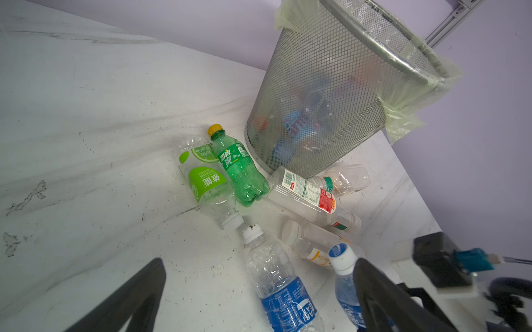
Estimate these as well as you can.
<question>Is the white cap at (342, 259) to the left or right of the gripper in the image?</question>
<answer>right</answer>
<question>If the robot picked up the bin at (316, 100) and carried it over to the white cap at (342, 259), would it move up or down in the image?</question>
<answer>down</answer>
<question>Moving left or right — which one takes the gripper toward the bin at (316, 100)?</question>
<answer>right</answer>
